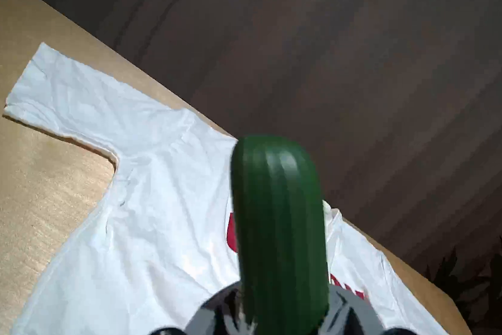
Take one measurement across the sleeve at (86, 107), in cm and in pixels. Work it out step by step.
Physical span ≈ 15.5 cm
Edges: (20, 76), (160, 143)
Span in pixels = √((160 - 20)² + (143 - 76)²) = 155 px
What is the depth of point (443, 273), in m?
1.35
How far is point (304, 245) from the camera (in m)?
0.09
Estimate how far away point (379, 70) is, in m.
1.02
